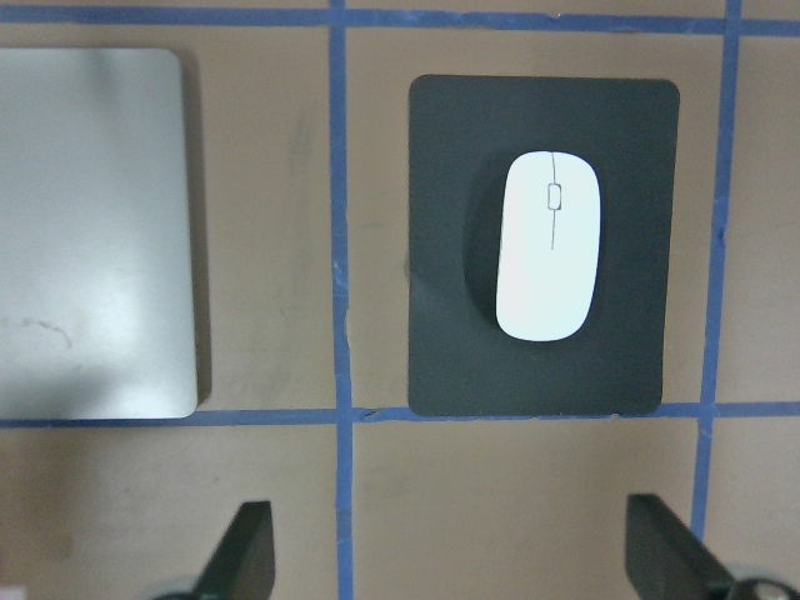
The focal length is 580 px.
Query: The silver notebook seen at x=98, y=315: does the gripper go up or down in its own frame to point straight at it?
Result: Move up.
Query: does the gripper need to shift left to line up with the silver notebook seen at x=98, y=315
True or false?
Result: true
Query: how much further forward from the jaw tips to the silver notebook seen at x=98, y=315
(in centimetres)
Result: 18.8 cm along the approach axis.
